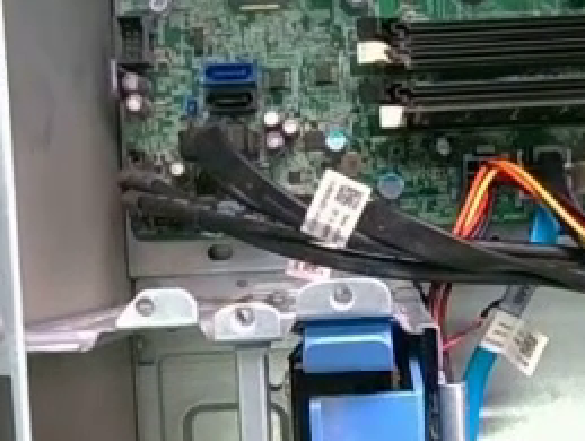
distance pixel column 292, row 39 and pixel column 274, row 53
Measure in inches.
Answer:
0.3 inches
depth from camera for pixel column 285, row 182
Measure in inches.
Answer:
12.0 inches
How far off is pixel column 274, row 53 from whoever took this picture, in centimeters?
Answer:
30.6 centimeters
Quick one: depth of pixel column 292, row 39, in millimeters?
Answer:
305 millimeters
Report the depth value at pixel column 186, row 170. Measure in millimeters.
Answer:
301 millimeters
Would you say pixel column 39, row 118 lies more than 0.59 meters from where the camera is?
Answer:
no
